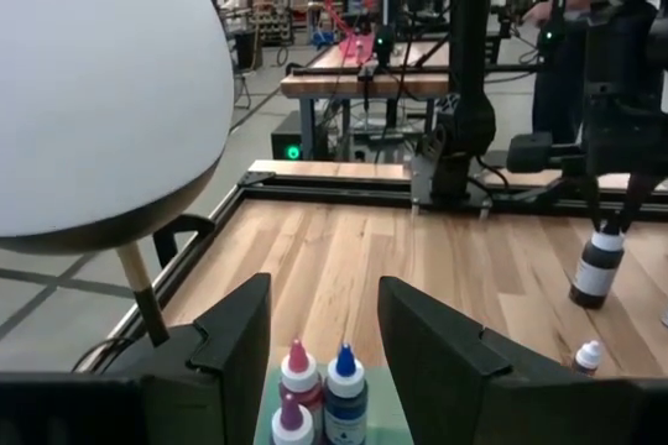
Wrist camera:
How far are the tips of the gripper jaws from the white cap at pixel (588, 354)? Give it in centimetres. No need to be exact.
roughly 37 cm
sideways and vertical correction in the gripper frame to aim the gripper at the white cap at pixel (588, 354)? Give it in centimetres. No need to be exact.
26 cm right, then 18 cm down
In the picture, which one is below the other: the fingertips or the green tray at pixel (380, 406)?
the green tray at pixel (380, 406)
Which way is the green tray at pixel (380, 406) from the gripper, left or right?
right
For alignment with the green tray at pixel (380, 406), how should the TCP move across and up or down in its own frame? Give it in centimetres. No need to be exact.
7 cm right, then 23 cm down
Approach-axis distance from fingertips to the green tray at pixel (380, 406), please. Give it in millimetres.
roughly 200 mm
